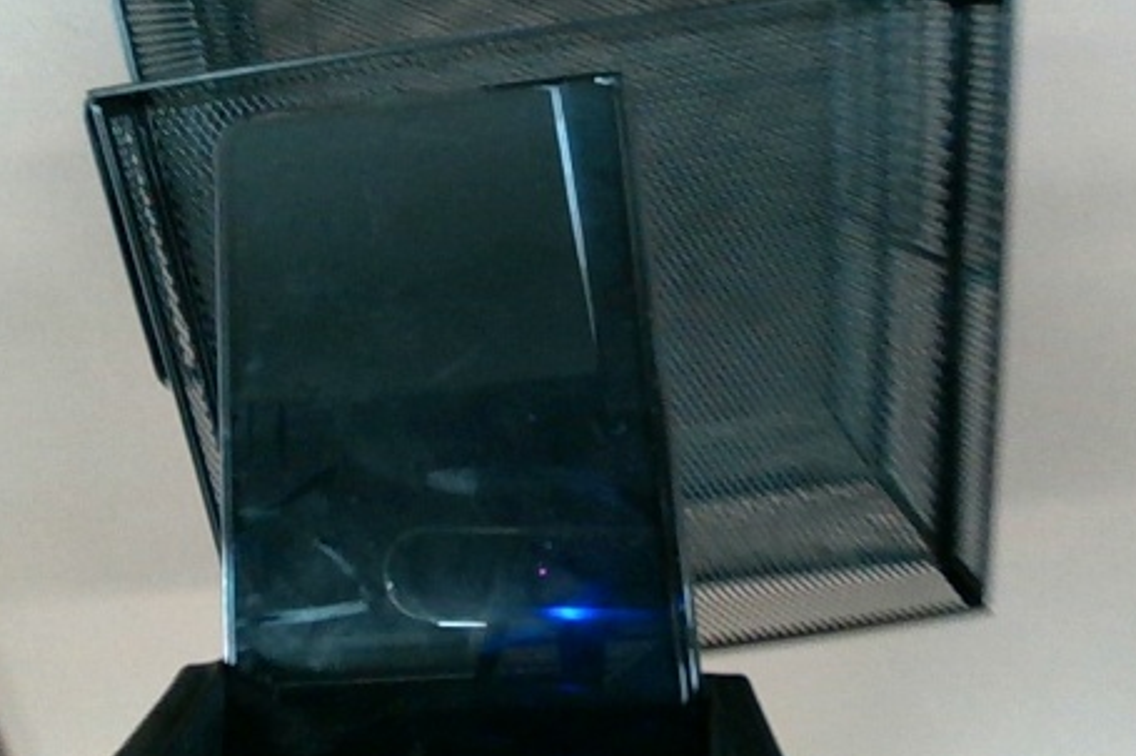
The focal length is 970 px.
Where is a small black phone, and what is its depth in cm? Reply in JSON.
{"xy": [450, 510], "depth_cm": 15.3}
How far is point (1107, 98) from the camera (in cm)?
41.5
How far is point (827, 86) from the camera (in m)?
0.404
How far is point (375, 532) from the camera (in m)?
0.153
